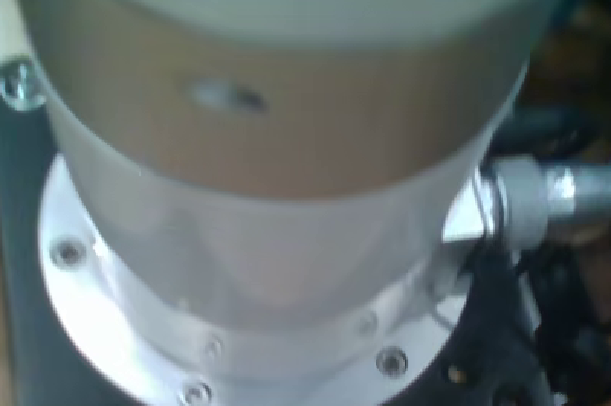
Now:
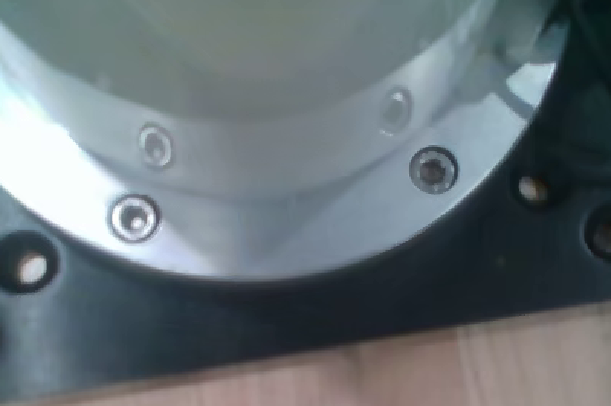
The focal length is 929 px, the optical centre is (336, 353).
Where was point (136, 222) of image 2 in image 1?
[195, 398]
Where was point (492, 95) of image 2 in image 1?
[427, 316]
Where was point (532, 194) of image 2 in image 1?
[456, 378]
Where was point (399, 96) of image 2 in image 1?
[369, 317]
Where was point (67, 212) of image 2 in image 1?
[149, 391]
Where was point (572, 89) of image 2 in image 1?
[477, 312]
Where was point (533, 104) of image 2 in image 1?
[453, 321]
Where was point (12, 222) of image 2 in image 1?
[106, 399]
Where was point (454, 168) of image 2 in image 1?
[404, 361]
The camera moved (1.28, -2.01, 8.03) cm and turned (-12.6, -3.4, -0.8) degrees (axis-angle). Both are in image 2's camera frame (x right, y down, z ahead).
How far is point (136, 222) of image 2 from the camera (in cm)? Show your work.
In image 1: (195, 398)
Lens distortion: small
Without the rotation = (195, 398) rotated by (12.6, 3.4, 0.8) degrees = (250, 191)
Parallax in x = 250 − 136 = 114 px
Pixels from centre = 250 − 336 = -86 px
Depth = (focal length × move right − pixels from centre × move ahead) ÷ parallax = (929 × 1.28 − (-86) × 8.03) ÷ 114 = (1189.12 − (-690.58)) ÷ 114 = 1879.7 ÷ 114 = 16.5 cm
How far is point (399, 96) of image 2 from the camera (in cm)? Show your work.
In image 1: (369, 317)
Lens distortion: small
Without the rotation = (369, 317) rotated by (12.6, 3.4, 0.8) degrees = (429, 107)
Parallax in x = 429 − 399 = 30 px
Pixels from centre = 429 − 336 = 93 px
Depth = (focal length × move right − pixels from centre × move ahead) ÷ parallax = (929 × 1.28 − 93 × 8.03) ÷ 30 = (1189.12 − 746.79) ÷ 30 = 442.33 ÷ 30 = 14.7 cm
